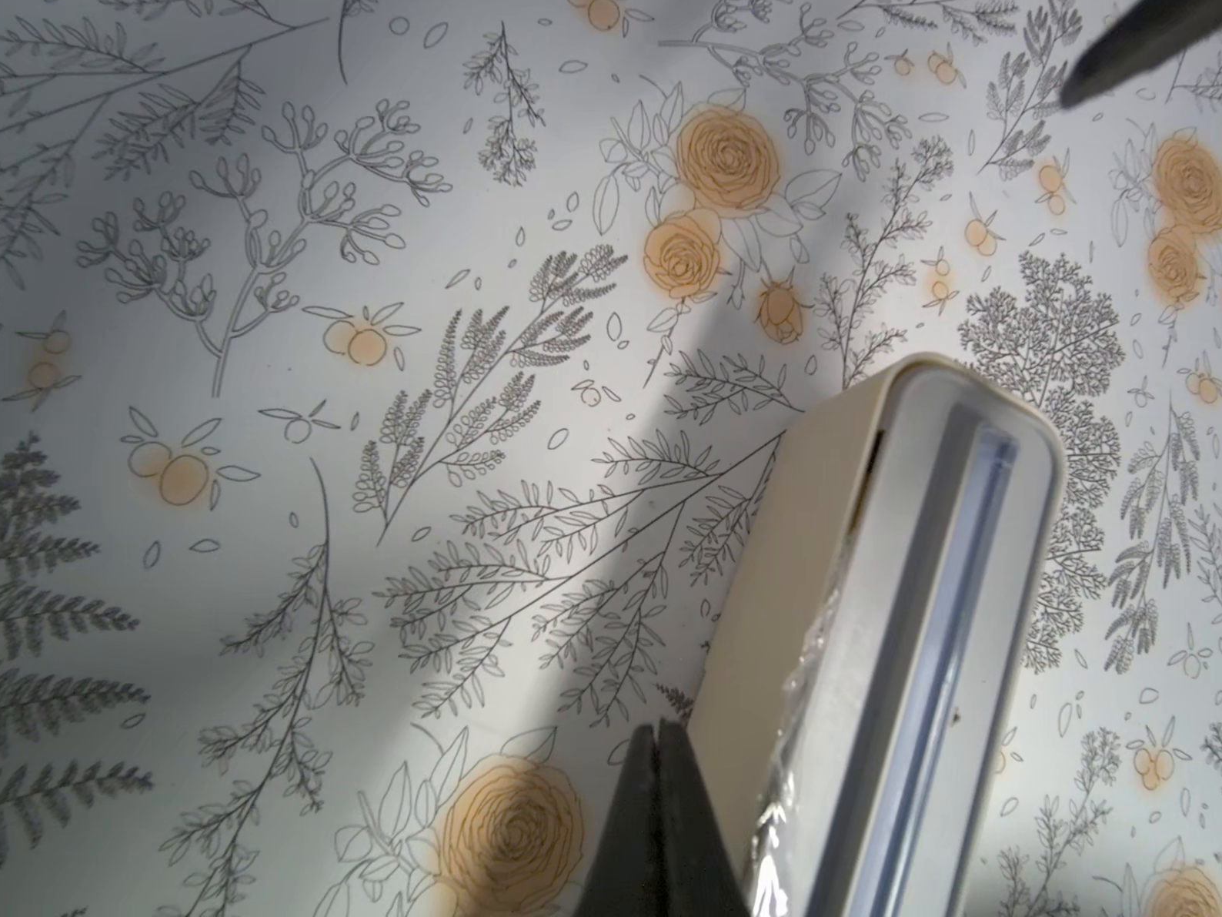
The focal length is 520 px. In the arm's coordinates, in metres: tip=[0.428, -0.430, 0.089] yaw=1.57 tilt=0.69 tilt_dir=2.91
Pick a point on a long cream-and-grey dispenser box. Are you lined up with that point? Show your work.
Long cream-and-grey dispenser box: at (862, 664)
Going straight down, the gripper lands at: (612, 674)
Gap right in the image ≈ 0.047 m
Gap up in the image ≈ 0.011 m
Image right, in the arm's axes = (cos(yaw), sin(yaw)) = (cos(1.57), sin(1.57)) = (0.001, 1.000)
Image up, in the arm's axes = (-sin(yaw), cos(yaw)) = (-1.000, 0.001)
Move = gap right × image right + gap up × image up = 0.047 × (0.001, 1.000) + 0.011 × (-1.000, 0.001) = (-0.011, 0.047) m
New position = tip + move = (0.428, -0.430) + (-0.011, 0.047) = (0.417, -0.383) m
Length of the move = √((-0.011)² + 0.047²) = 0.048 m
Lined up (within 0.02 m)? 0.048 ≥ 0.02, so no
